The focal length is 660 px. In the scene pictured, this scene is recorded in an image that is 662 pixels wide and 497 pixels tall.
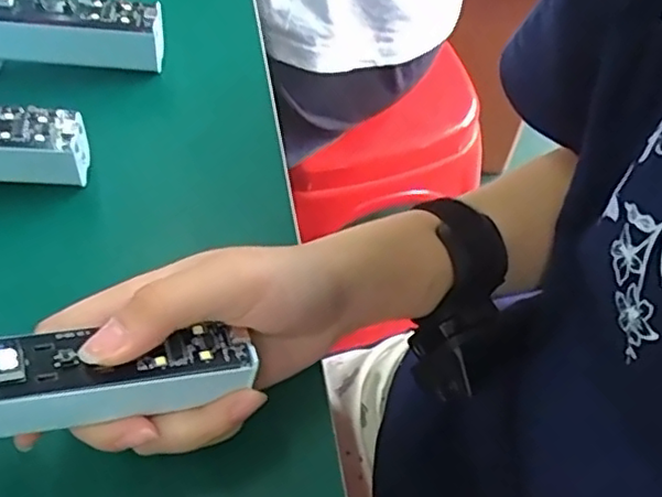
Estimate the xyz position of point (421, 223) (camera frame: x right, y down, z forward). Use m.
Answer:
(0.041, -0.011, 0.313)

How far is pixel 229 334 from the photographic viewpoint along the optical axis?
238 mm

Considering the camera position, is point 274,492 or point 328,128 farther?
point 328,128

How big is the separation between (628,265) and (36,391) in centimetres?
21.3

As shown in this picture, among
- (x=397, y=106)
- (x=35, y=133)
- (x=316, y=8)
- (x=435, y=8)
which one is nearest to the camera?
(x=35, y=133)

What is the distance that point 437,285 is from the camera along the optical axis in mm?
314

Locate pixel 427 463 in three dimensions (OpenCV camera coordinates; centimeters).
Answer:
(6.0, 13.5, 40.7)

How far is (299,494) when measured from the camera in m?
0.269

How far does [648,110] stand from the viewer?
0.271 meters

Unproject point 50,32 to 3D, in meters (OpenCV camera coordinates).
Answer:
(-0.155, -0.118, 0.363)

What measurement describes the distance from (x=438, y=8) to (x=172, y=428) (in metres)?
0.536

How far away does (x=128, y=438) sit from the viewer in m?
0.228

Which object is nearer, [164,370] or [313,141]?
[164,370]

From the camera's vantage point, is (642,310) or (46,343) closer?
(46,343)

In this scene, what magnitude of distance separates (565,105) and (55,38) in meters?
0.270

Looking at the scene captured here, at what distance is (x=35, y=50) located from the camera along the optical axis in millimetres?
372

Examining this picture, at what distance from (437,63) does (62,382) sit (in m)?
0.598

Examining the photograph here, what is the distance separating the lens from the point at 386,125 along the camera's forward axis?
72.4 centimetres

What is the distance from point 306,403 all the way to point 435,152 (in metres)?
0.533

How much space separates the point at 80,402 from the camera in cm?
21.4

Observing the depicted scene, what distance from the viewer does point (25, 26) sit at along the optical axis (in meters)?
0.360

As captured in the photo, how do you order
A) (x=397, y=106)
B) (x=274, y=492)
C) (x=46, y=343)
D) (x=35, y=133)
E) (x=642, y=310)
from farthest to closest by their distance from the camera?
1. (x=397, y=106)
2. (x=35, y=133)
3. (x=274, y=492)
4. (x=642, y=310)
5. (x=46, y=343)
